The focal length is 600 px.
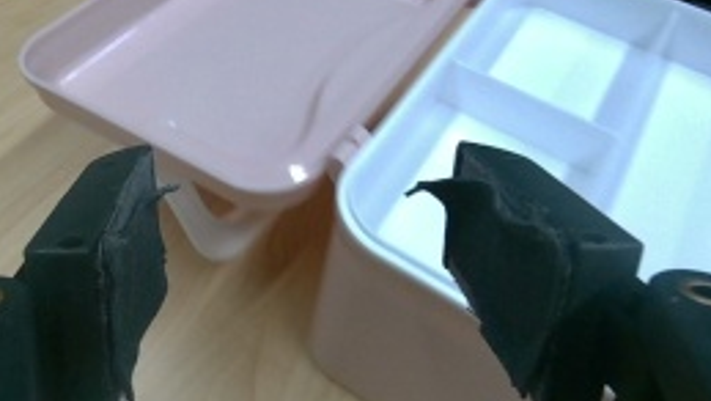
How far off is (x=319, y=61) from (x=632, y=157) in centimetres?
15.4

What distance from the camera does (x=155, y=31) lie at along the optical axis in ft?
1.027

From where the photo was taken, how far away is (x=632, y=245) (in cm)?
7.9

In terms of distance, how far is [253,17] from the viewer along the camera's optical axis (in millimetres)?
331

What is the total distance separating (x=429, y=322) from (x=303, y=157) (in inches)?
3.43

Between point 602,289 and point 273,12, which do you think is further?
point 273,12

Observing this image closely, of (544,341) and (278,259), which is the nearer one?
(544,341)

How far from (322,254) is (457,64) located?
0.129 meters

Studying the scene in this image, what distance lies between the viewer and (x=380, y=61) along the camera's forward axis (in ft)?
1.009

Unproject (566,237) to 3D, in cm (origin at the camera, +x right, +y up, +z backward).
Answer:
(2.6, -0.5, -8.1)

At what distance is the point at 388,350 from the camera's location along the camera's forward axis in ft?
0.820

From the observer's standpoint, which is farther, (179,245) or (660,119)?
(179,245)

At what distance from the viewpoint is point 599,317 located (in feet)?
0.267

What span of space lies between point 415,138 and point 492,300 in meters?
0.179

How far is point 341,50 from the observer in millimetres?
318

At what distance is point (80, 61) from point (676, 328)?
29.2cm

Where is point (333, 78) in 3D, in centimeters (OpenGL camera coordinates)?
(-1.2, 6.1, -30.2)

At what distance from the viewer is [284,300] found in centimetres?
32.2

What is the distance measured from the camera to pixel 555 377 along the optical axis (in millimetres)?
84

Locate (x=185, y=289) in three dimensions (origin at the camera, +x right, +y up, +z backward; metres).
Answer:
(-0.093, -0.049, -0.316)

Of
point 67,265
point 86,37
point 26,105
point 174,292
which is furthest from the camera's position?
point 26,105

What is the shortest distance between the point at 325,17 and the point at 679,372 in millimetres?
299

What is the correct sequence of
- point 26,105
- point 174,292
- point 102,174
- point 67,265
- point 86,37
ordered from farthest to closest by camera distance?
point 26,105 → point 174,292 → point 86,37 → point 102,174 → point 67,265
